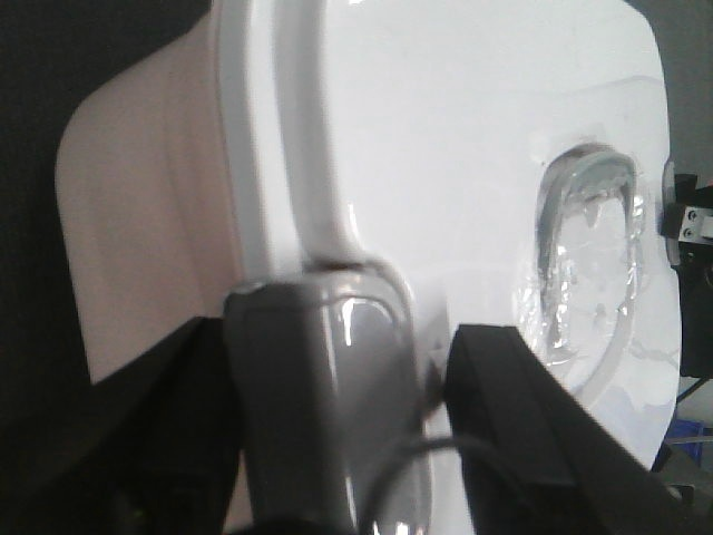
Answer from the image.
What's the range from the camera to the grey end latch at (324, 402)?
Roughly 90 mm.

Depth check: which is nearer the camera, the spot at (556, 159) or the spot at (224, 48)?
The spot at (224, 48) is closer.

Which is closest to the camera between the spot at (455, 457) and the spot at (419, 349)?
The spot at (419, 349) is nearer the lens.

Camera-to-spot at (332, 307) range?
The camera is 90 mm from the spot at (332, 307).

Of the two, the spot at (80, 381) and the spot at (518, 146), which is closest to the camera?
Pretty sure it's the spot at (518, 146).

